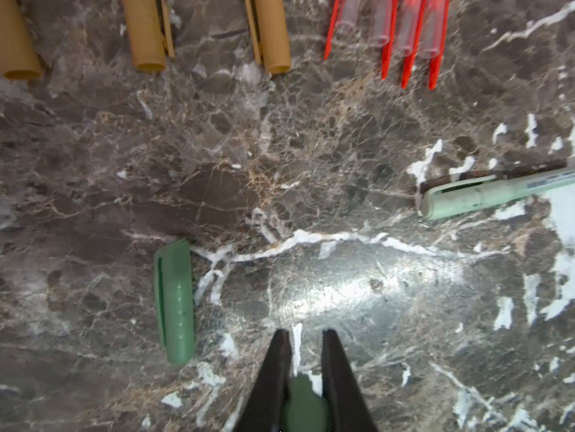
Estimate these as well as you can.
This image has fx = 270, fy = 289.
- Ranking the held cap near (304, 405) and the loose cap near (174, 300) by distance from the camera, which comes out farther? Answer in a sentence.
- My answer is the loose cap.
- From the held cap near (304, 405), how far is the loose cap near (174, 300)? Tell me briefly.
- Roughly 3.5 in.
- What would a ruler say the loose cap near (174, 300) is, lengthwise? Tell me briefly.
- Around 2.3 in, longest side.
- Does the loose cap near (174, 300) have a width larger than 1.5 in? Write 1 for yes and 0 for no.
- 0
